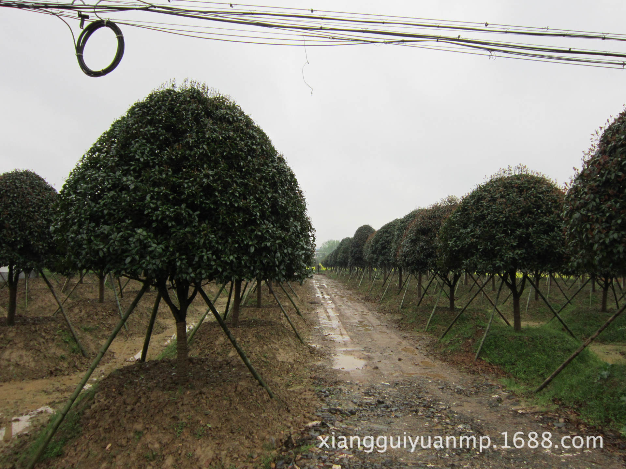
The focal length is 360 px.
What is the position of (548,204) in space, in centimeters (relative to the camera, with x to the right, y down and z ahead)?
(681, -88, 1046)

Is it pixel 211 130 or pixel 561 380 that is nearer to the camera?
pixel 211 130

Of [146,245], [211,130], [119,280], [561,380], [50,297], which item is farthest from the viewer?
[50,297]

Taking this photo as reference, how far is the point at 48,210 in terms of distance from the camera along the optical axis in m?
11.0

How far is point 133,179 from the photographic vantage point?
588cm

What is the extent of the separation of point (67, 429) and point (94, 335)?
8.73 m

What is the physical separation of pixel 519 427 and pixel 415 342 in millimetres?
7465

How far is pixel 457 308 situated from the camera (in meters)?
18.0

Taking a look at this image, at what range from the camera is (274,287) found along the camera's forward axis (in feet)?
91.0

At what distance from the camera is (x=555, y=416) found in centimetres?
691

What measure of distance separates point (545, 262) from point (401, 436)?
710cm

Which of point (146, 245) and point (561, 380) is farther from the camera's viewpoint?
point (561, 380)

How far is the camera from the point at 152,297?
1878 cm

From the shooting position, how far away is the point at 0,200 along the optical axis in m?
10.3

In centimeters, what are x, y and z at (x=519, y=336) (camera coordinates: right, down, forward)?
(603, 299, 1055)

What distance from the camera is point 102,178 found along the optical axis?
6.02 meters

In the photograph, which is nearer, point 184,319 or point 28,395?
point 184,319

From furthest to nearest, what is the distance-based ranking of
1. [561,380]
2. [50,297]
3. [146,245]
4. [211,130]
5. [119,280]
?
1. [50,297]
2. [119,280]
3. [561,380]
4. [211,130]
5. [146,245]

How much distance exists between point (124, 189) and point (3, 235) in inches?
263

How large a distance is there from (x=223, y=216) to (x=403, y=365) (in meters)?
7.45

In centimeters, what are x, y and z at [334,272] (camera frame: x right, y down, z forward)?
(468, 820, 7806)

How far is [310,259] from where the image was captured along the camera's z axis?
8.24 m

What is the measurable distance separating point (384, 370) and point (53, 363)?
30.8ft
